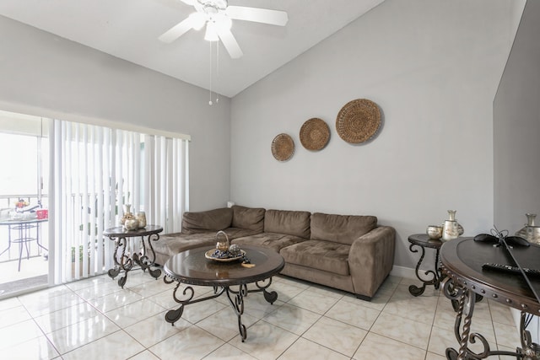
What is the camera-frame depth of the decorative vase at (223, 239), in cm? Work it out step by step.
Edges: (223, 230), (222, 251)
Physical size across the line of sight ≈ 18.8 cm
Size in pixels = √((223 − 222)² + (251 − 230)²) = 21 px
Focal length ≈ 250 px
Distance from the camera = focal length × physical size / size in pixels = 250 × 18.8 / 21 = 223.8 cm
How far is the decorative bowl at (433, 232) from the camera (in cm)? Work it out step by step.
Edges: (426, 232), (442, 232)
Physical size across the line of sight ≈ 16.3 cm
Size in pixels = 442 − 426 = 16 px
Distance from the camera = focal length × physical size / size in pixels = 250 × 16.3 / 16 = 254.7 cm
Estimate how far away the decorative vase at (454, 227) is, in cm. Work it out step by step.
Edges: (450, 209), (450, 239)
Physical size across the line of sight ≈ 29.1 cm
Size in pixels = 239 − 209 = 30 px
Distance from the camera = focal length × physical size / size in pixels = 250 × 29.1 / 30 = 242.5 cm
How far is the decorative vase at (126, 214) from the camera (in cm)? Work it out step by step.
Edges: (127, 203), (123, 225)
Physical size across the line of sight ≈ 26.5 cm
Size in pixels = √((127 − 123)² + (225 − 203)²) = 22 px
Distance from the camera = focal length × physical size / size in pixels = 250 × 26.5 / 22 = 301.1 cm
